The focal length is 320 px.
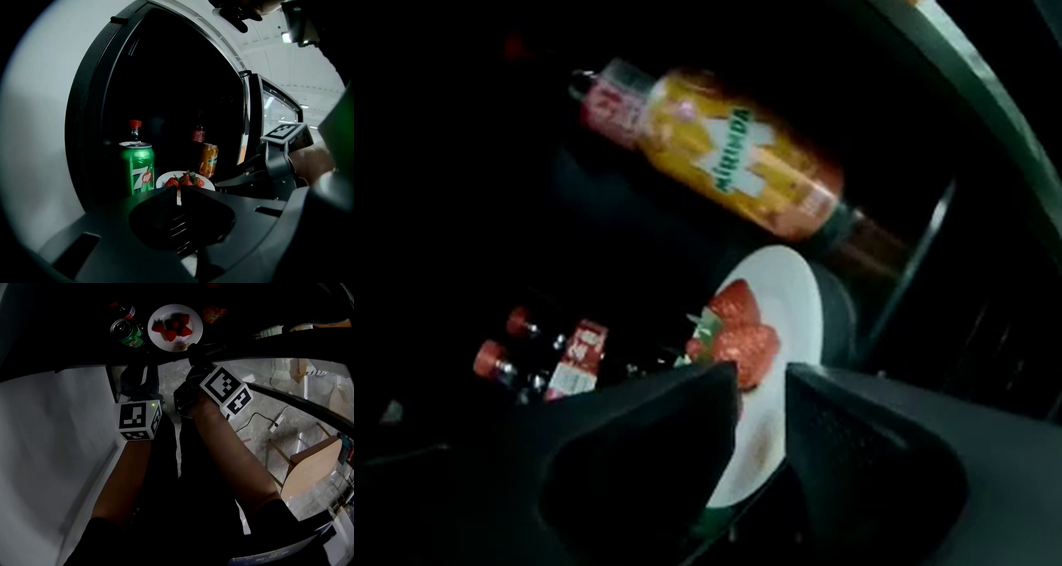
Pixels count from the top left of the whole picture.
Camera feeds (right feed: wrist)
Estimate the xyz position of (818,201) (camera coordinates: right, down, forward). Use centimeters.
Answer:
(6.0, -4.3, 16.1)

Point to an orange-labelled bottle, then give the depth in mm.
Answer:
(723, 156), 145 mm

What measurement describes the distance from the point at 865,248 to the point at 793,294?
0.063 meters

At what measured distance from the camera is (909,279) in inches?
4.44

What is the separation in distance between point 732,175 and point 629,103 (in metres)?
0.096

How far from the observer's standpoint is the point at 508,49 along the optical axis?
175 millimetres

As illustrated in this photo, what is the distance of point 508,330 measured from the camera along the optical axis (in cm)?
29.2

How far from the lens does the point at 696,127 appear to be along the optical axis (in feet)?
0.454

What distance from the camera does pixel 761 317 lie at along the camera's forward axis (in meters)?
0.179

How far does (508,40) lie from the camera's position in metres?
0.171

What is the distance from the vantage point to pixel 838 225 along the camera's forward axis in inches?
6.76

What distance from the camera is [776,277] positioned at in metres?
0.173

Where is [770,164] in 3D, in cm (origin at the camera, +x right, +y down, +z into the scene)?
(3.0, -5.9, 14.8)
